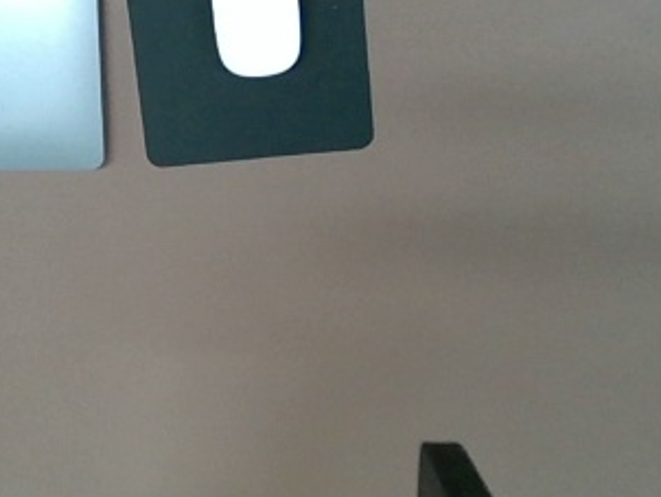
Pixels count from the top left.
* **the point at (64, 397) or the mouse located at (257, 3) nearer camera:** the mouse located at (257, 3)
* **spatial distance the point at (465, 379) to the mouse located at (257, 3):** 12.7 inches
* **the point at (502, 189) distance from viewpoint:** 24.8 inches
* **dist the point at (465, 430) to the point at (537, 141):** 9.0 inches
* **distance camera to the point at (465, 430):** 27.0 inches
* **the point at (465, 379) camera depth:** 26.5 inches
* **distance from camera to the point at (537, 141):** 24.4 inches
